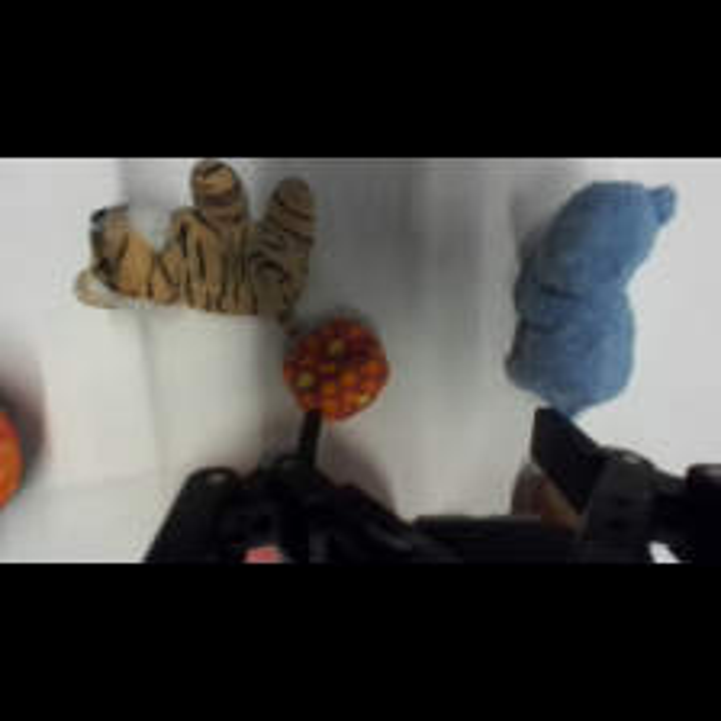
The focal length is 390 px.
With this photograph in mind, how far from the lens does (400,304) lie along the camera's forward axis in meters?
0.291

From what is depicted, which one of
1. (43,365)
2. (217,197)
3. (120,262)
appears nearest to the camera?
(120,262)

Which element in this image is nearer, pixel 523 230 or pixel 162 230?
pixel 162 230

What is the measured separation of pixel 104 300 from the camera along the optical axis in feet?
0.773

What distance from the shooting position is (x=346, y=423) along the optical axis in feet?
0.996

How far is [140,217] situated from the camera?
0.222m

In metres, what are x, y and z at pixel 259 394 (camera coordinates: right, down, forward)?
(-0.077, 0.022, 0.292)

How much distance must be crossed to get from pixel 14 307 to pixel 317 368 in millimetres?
211

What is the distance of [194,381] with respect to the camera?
285 mm

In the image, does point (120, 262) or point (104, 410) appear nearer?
point (120, 262)

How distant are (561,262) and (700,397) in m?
0.218

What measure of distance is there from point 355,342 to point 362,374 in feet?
0.086

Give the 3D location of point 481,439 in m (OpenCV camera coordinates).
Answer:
(0.098, 0.061, 0.319)

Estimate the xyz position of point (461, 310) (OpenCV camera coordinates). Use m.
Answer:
(0.076, -0.042, 0.297)

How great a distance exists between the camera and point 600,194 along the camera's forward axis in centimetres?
22.0

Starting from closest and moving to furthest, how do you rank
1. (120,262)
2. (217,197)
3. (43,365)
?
(120,262) → (217,197) → (43,365)

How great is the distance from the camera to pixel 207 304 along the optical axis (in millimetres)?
243

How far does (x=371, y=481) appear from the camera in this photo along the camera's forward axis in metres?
0.315

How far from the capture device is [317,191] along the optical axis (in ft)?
0.890

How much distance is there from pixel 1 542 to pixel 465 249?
1.344 feet

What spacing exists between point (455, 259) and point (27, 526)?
1.237 feet

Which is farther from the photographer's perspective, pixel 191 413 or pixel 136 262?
pixel 191 413

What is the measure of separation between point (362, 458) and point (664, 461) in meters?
0.268
